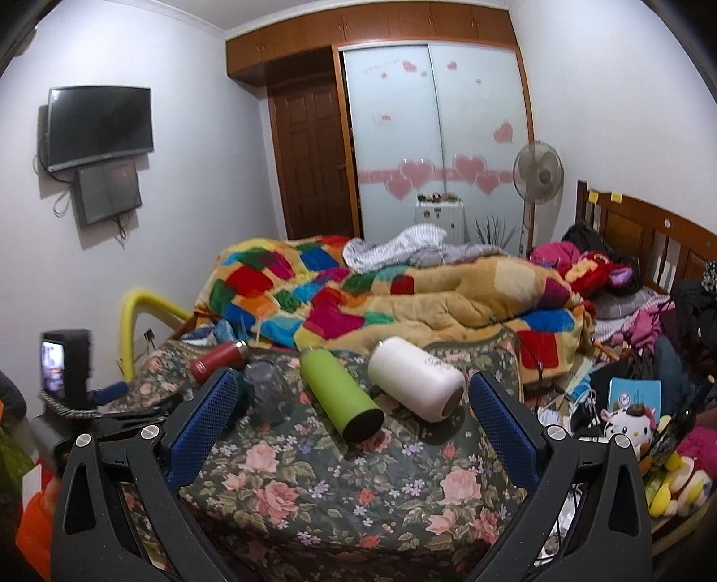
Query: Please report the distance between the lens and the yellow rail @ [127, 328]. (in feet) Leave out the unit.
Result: 3.5
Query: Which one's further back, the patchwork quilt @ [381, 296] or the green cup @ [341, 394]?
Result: patchwork quilt
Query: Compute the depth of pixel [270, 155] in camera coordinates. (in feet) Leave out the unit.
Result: 8.7
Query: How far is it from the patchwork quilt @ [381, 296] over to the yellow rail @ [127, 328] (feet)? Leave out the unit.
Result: 4.1
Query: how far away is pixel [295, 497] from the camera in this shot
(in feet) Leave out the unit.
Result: 0.9
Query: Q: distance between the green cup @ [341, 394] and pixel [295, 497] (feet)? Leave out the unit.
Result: 0.5
